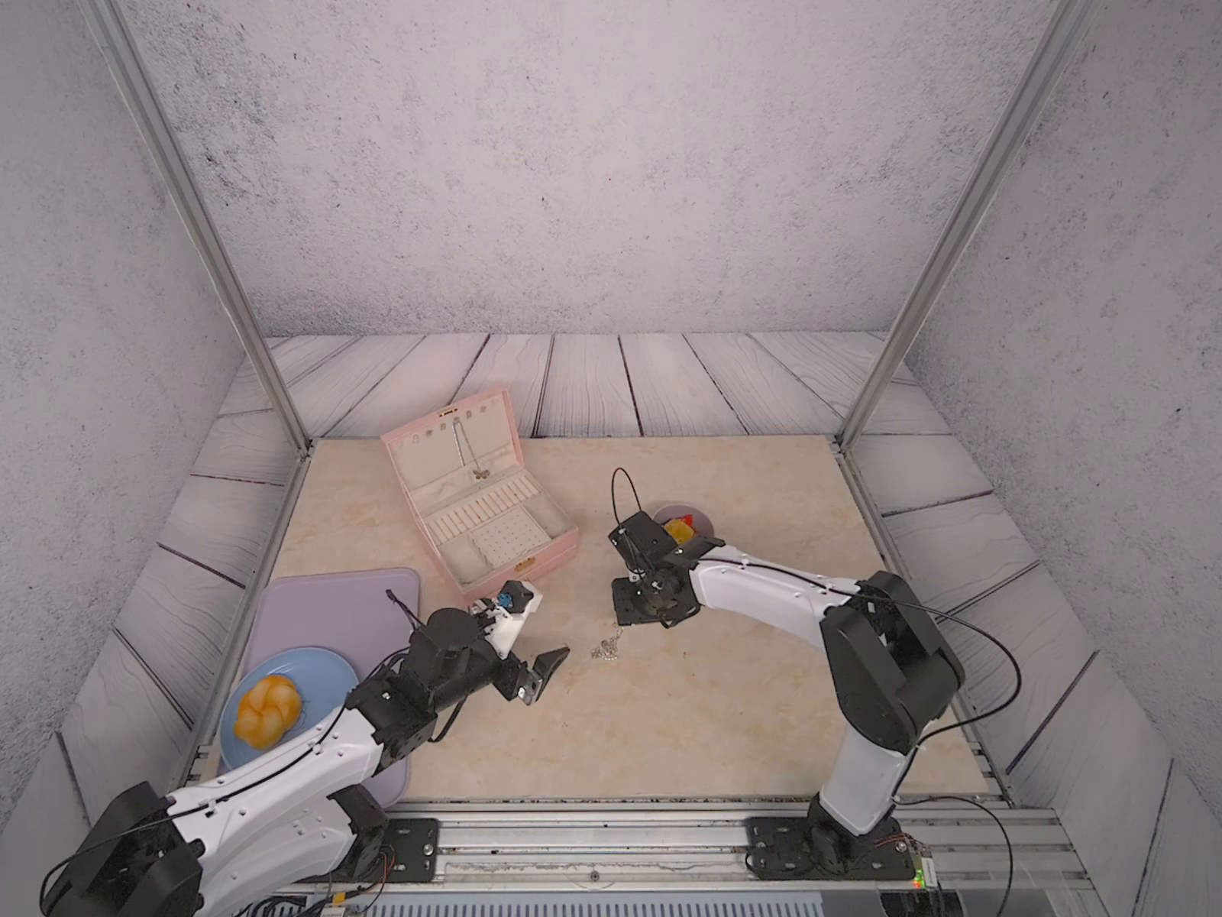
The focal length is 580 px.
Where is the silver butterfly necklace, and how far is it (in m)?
(457, 425), 0.978 m
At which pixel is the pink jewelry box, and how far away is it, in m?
(483, 520), 1.018 m
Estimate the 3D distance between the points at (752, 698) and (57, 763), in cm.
89.4
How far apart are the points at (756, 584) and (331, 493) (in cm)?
86.2
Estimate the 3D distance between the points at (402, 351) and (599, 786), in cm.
81.9
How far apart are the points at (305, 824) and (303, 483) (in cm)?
71.8
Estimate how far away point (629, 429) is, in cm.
125.2
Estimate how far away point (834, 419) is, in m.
1.24
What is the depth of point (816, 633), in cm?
52.3
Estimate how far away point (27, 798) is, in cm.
61.1
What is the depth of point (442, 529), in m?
1.01
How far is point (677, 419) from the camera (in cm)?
123.7
